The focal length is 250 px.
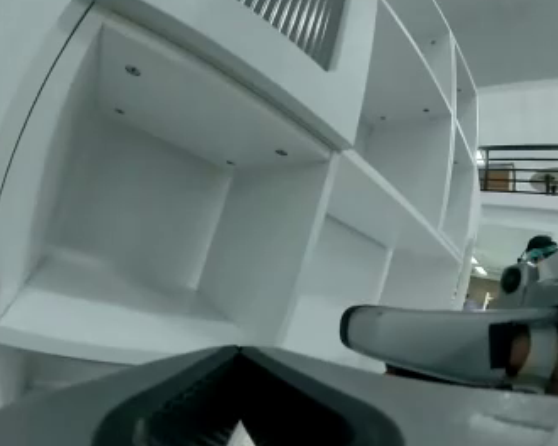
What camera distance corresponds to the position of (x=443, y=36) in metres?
0.608

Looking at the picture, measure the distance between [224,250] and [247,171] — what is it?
0.444ft

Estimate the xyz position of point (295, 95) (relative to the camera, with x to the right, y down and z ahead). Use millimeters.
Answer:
(17, -115, 218)

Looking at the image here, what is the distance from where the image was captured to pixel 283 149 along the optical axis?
287mm

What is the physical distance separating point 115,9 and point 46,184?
6.00 inches

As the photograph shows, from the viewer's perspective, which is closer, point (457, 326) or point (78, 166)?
point (457, 326)

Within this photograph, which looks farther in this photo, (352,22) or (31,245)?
(352,22)

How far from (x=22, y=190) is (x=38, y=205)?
0.044 metres

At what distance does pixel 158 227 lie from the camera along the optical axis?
382 millimetres

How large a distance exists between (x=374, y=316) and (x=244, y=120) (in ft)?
0.684

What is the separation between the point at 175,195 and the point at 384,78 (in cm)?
51.8

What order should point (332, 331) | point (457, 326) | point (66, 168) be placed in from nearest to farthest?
point (457, 326) < point (66, 168) < point (332, 331)

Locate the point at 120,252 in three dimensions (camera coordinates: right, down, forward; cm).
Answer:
(-24.5, 4.8, 34.9)

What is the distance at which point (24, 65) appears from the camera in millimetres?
97

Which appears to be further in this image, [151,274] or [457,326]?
[151,274]

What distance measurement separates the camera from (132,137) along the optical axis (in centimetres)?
33.7

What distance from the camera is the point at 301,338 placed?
642mm

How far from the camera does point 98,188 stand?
31.6 cm

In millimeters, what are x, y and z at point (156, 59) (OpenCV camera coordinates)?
(-92, -130, 164)

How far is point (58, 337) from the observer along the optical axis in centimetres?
13.2

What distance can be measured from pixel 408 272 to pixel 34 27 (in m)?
1.000

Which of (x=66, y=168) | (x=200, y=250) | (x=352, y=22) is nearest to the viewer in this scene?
(x=66, y=168)

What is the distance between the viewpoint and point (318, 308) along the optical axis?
2.192 feet
